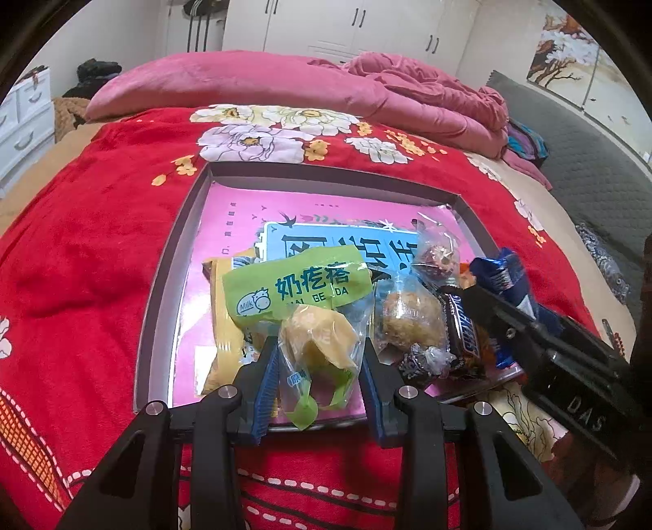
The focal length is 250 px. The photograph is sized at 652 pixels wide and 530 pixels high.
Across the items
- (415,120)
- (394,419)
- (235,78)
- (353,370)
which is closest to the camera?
(394,419)

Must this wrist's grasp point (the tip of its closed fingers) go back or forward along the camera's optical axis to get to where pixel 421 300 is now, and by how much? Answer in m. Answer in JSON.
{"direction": "forward", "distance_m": 0.021}

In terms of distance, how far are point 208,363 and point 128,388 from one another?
0.057 metres

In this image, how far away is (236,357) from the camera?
0.370 feet

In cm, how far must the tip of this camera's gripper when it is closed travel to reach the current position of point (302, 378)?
3.3

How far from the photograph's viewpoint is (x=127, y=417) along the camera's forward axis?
93 mm

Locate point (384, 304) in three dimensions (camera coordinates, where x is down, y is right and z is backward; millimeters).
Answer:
(16, 39, -153)

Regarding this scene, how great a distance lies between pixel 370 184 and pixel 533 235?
33.2 centimetres

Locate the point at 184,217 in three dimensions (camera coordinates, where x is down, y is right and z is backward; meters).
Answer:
(-0.049, -0.107, -0.172)

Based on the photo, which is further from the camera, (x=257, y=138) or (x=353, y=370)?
(x=257, y=138)

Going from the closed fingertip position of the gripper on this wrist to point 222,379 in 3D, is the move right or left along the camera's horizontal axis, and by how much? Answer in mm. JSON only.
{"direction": "left", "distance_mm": 47}

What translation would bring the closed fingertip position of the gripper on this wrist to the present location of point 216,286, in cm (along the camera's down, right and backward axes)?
(-3.1, -6.0, -0.6)

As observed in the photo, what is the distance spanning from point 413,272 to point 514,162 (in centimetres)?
128.8

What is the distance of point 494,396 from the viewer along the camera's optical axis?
0.506ft

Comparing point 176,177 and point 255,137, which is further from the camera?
point 255,137

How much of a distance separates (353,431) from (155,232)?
8.29 inches

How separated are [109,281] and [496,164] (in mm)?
1138

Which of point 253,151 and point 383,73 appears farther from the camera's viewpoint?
point 383,73

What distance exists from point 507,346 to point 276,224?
196 millimetres

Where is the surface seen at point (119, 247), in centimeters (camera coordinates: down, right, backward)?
(-2.7, -16.9, -15.9)

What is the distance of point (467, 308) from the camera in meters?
0.125

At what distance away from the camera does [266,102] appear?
0.415m

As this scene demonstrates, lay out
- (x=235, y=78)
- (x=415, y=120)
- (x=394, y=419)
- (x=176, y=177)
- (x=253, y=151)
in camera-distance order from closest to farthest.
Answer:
(x=394, y=419) → (x=176, y=177) → (x=253, y=151) → (x=235, y=78) → (x=415, y=120)

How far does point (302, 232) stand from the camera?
8.52 inches

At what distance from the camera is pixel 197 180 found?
0.629ft

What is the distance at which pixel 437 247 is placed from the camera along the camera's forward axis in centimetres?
19.8

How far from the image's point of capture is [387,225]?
0.248 m
